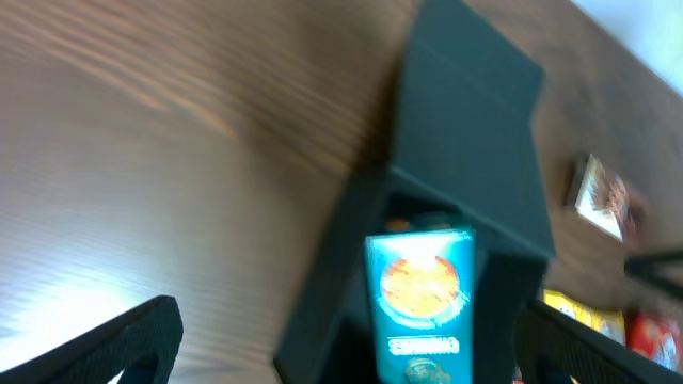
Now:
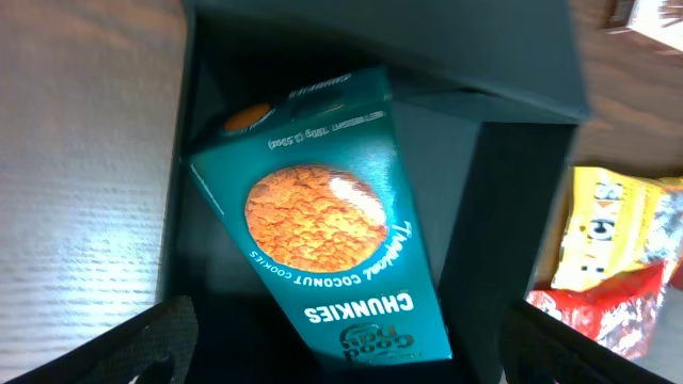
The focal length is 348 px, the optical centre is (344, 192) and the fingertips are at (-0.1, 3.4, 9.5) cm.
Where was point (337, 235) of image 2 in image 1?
[430, 294]
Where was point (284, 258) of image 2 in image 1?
[395, 304]
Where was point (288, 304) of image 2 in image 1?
[379, 339]
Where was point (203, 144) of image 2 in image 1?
[378, 232]
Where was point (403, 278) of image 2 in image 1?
[457, 330]
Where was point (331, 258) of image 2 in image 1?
[422, 308]
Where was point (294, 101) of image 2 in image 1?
[423, 221]
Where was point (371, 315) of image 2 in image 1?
[432, 353]
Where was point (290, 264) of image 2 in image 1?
[398, 308]
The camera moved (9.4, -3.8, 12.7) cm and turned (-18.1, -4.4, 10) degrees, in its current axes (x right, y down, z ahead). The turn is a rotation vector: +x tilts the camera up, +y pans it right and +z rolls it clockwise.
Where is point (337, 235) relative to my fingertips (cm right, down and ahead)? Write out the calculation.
Same point in image 1: (430, 294)
Lens distortion: small
With the camera's turn undone = (430, 294) rotated by (18.1, 4.4, -10) degrees = (462, 164)
Shift in x = 462 - 337 = 125 px
Pixels from centre = 462 - 344 = 118 px
Depth = (focal length * move right - pixels from centre * move ahead) / shift = (348 * 9.4 - 118 * 12.7) / 125 = (3271.2 - 1498.6) / 125 = 1772.6 / 125 = 14.2 cm
Right of the camera = (x - centre x) * depth / focal length = (337 - 344) * 14.2 / 348 = -0.3 cm
Down from the camera = (y - centre y) * depth / focal length = (235 - 192) * 14.2 / 348 = 1.8 cm
From the fingertips = (right, down, depth) - fingertips = (-0.3, 1.8, 14.2) - (-0.1, 3.4, 9.5) = (-0.2, -1.6, 4.7) cm
Between the fingers? no
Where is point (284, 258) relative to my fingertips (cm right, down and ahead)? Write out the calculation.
Same point in image 1: (395, 304)
Lens distortion: small
With the camera's turn undone = (395, 304) rotated by (18.1, 4.4, -10) degrees = (429, 179)
Shift in x = 429 - 284 = 145 px
Pixels from centre = 429 - 344 = 85 px
Depth = (focal length * move right - pixels from centre * move ahead) / shift = (348 * 9.4 - 85 * 12.7) / 145 = (3271.2 - 1079.5) / 145 = 2191.7 / 145 = 15.1 cm
Right of the camera = (x - centre x) * depth / focal length = (284 - 344) * 15.1 / 348 = -2.6 cm
Down from the camera = (y - centre y) * depth / focal length = (258 - 192) * 15.1 / 348 = 2.9 cm
From the fingertips = (right, down, depth) - fingertips = (-2.6, 2.9, 15.1) - (-0.1, 3.4, 9.5) = (-2.5, -0.5, 5.6) cm
Between the fingers? no
